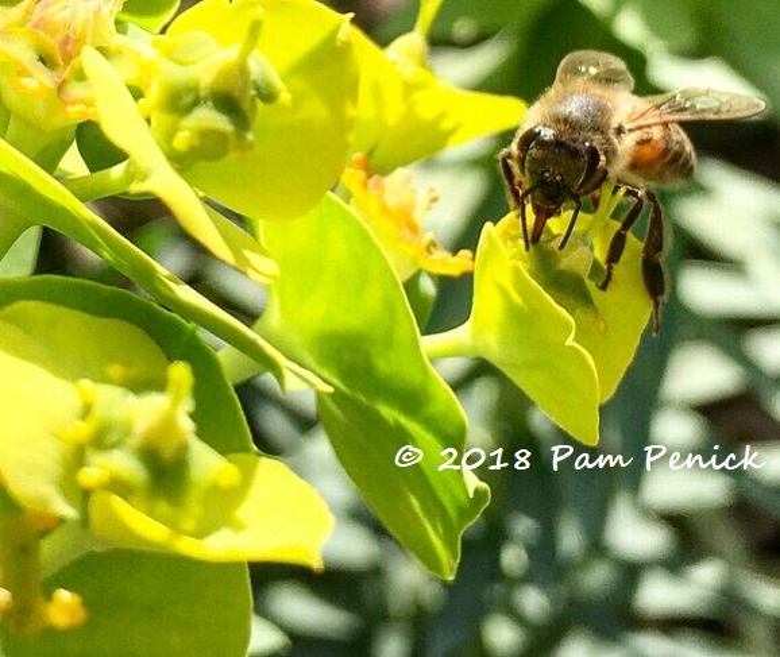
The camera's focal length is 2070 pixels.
[request] Tell me the distance from the viewpoint to the honey bee at pixel column 607, row 150. [centimeters]
[reply] The depth is 10.0 centimeters.
